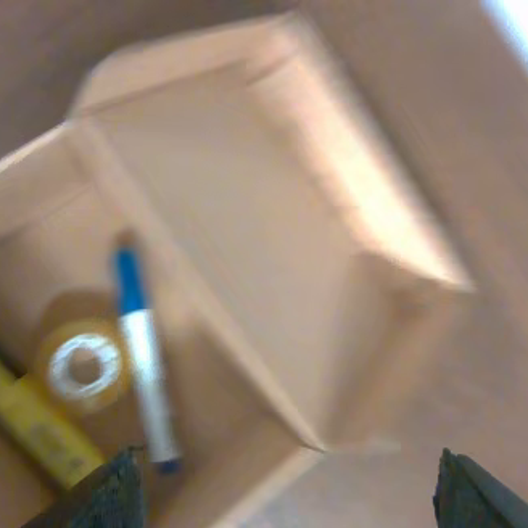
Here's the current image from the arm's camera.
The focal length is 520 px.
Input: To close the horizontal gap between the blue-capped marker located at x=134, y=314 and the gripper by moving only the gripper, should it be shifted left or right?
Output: left
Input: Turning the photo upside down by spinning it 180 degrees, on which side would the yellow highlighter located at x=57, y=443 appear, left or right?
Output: right
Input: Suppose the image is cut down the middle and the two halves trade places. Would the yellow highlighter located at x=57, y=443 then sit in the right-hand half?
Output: yes
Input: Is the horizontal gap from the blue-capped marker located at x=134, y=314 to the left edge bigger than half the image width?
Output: no
